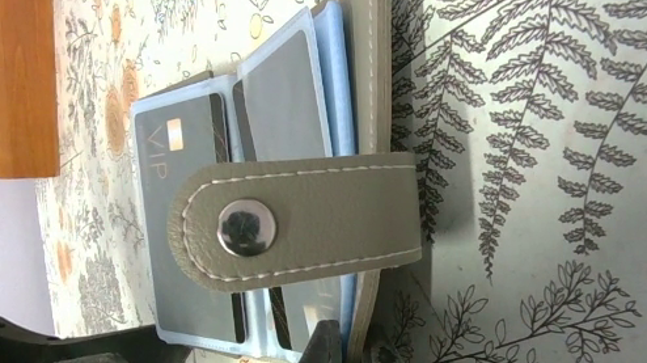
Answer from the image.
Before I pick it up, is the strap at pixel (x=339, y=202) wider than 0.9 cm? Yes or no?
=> yes
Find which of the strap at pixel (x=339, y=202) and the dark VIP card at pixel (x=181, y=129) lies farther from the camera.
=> Looks like the dark VIP card.
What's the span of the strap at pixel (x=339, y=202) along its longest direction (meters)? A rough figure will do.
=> It's about 0.05 m long.
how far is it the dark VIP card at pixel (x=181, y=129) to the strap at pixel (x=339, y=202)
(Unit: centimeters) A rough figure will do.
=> About 12 cm.
